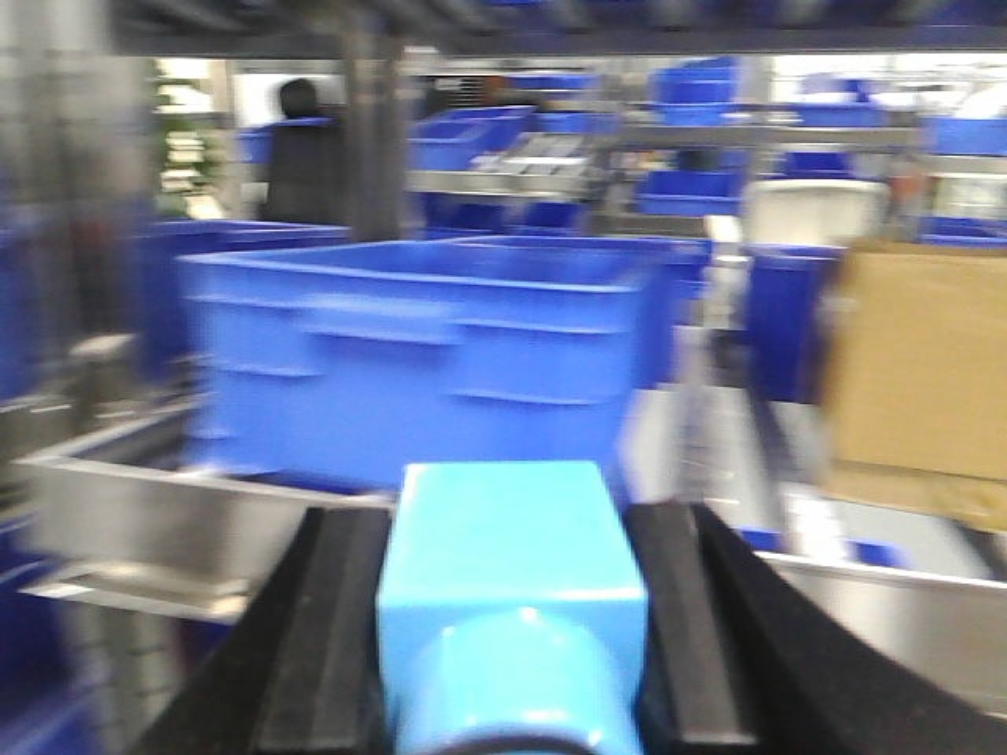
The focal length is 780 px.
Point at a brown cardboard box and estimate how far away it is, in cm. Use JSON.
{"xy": [919, 378], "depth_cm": 54.9}
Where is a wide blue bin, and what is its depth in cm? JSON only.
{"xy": [409, 360], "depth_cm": 53.8}
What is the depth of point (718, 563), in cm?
9.7
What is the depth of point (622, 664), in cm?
9.0
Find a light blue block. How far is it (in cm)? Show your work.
Pixel: (512, 582)
Endpoints: (378, 607), (647, 607)
Apparent span = 647 − 378 = 269 px
Real span ≈ 3.1 cm
Depth = focal length × real span ÷ apparent span = 780 × 3.1 ÷ 269 = 9.0 cm
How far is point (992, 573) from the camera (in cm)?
52.3
